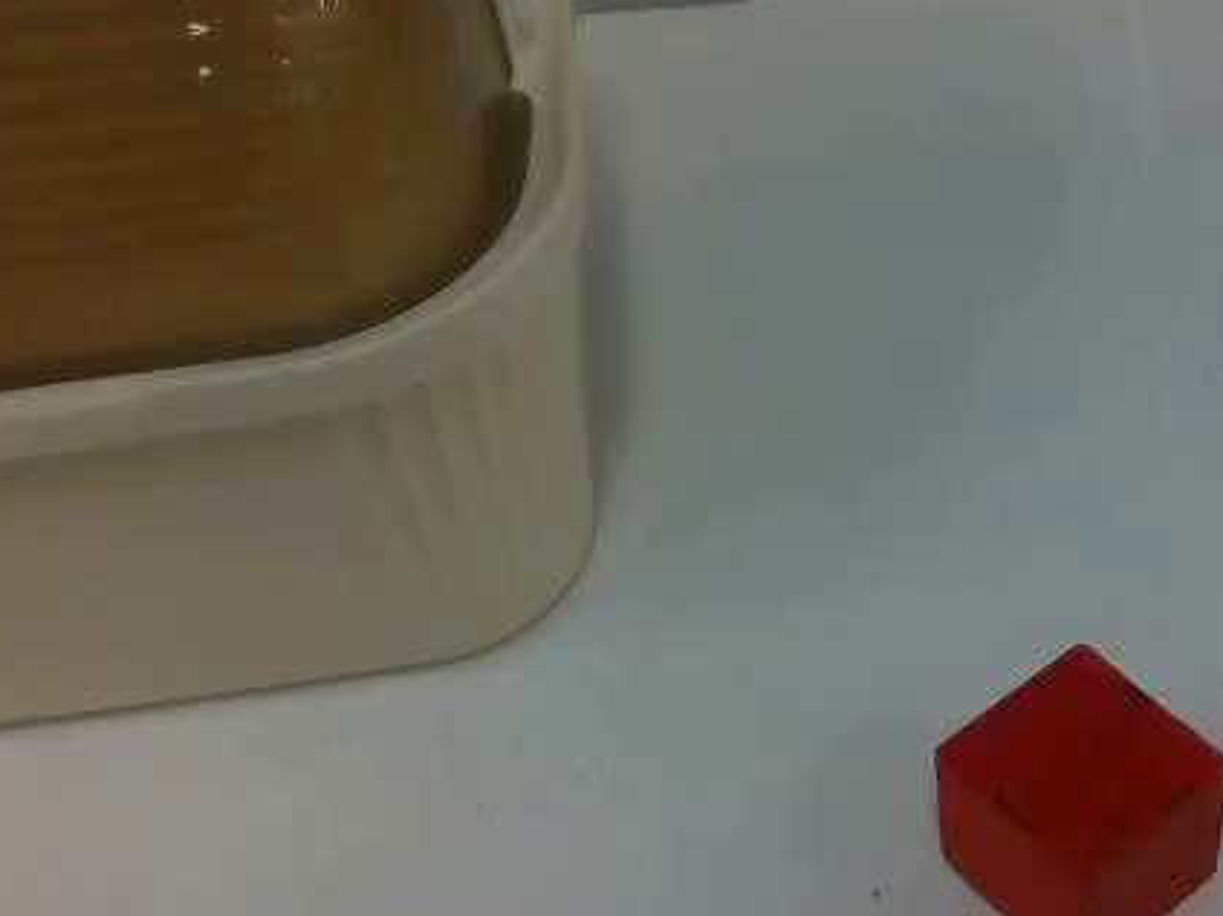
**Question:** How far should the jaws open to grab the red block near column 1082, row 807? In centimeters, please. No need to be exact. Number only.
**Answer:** 7

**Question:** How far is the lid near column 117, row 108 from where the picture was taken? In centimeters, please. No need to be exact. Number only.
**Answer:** 38

